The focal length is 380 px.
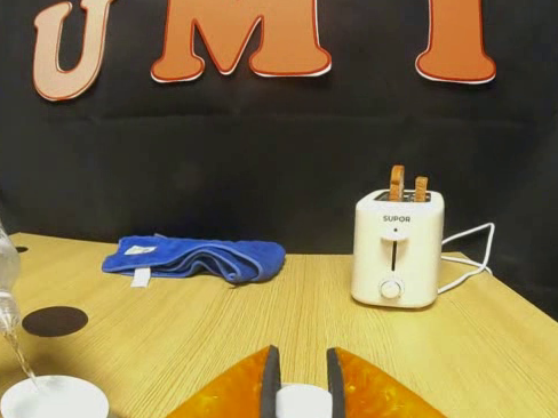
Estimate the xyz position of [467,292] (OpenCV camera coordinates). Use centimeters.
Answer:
(29.0, 15.3, 50.2)

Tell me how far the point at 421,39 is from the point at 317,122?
271 millimetres

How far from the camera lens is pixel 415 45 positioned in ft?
1.868

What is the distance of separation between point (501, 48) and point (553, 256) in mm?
469

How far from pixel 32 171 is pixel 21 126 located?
0.502ft

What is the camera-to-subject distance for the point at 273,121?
0.685 metres

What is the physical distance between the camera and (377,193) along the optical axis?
1.989ft

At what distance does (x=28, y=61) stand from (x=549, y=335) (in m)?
1.289

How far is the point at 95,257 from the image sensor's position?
29.59 inches

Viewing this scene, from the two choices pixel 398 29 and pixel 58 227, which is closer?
pixel 398 29

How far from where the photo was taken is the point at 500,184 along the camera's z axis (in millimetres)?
600

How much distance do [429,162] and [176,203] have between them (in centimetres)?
53.3

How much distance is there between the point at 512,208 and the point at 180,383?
2.125ft

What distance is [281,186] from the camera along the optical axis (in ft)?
2.370

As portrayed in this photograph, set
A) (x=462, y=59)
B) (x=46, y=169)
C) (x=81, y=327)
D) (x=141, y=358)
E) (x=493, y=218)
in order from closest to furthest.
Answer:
(x=141, y=358) → (x=81, y=327) → (x=462, y=59) → (x=493, y=218) → (x=46, y=169)

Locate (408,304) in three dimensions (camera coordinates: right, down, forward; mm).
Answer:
(179, 153, 470)

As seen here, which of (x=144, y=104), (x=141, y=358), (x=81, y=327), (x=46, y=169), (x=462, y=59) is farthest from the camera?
(x=46, y=169)

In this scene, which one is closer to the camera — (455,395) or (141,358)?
(455,395)

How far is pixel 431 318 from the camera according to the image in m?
0.442

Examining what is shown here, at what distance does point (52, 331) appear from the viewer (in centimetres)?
39.8

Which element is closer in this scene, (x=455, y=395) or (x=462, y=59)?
(x=455, y=395)

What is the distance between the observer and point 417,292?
46.3cm

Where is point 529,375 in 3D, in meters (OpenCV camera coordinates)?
(0.245, 0.195, 0.264)
